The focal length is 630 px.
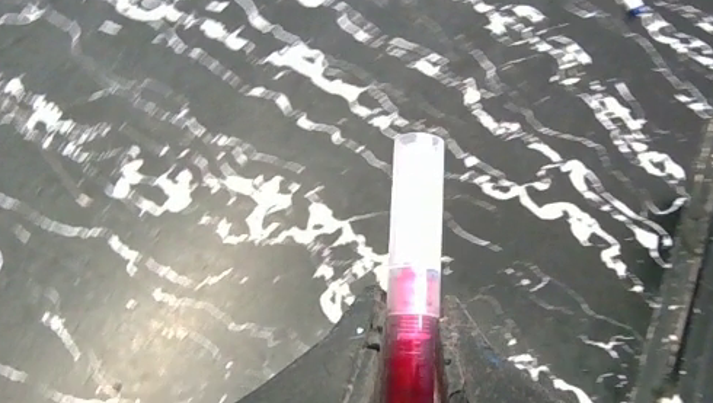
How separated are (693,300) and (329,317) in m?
0.288

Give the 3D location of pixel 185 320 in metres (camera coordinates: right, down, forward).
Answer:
(-0.089, 0.064, 0.341)

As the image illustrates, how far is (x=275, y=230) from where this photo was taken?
0.379 meters

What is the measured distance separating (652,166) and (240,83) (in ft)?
1.096

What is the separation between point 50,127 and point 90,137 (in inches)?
0.83

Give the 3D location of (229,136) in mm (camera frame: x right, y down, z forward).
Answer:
(-76, -39, 395)

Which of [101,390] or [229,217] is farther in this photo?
[229,217]

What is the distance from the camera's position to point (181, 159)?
380 mm

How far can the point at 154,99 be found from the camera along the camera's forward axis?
39.1 centimetres

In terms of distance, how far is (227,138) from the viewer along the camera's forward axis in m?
0.394

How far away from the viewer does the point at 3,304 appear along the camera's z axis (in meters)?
0.320

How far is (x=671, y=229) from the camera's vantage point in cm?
47.9

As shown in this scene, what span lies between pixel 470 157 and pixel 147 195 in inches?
8.48

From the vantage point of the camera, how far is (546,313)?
0.411 meters

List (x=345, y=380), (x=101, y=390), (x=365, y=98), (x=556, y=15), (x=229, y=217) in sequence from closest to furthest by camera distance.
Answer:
(x=345, y=380), (x=101, y=390), (x=229, y=217), (x=365, y=98), (x=556, y=15)

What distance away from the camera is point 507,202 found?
439 millimetres

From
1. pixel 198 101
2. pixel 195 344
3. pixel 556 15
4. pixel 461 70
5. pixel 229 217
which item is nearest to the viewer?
pixel 195 344

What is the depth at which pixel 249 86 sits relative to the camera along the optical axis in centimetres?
41.5

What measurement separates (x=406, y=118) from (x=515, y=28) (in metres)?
0.149

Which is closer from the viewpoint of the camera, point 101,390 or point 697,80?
point 101,390

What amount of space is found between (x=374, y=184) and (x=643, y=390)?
23.3 centimetres

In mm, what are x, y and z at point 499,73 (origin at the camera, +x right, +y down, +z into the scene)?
(113, -100, 490)

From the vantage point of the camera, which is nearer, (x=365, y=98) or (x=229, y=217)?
(x=229, y=217)
